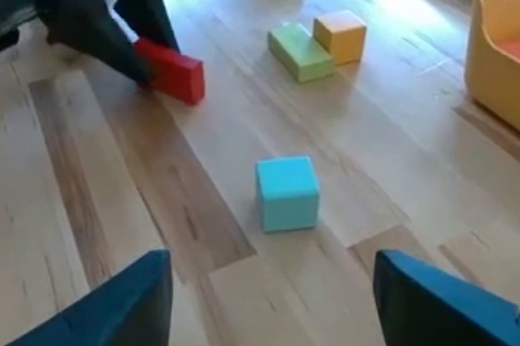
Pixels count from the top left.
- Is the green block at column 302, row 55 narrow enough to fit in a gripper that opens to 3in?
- Yep.
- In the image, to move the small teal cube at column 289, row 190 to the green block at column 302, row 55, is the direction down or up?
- Up.
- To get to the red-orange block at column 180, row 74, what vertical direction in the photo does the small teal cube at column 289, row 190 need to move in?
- Up.
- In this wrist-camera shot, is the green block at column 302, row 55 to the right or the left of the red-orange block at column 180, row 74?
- Right.
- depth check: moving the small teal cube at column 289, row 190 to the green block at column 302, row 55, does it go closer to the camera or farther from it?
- Farther.
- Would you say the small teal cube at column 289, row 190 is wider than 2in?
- Nope.
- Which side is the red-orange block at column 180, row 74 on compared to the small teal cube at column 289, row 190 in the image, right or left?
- Left.
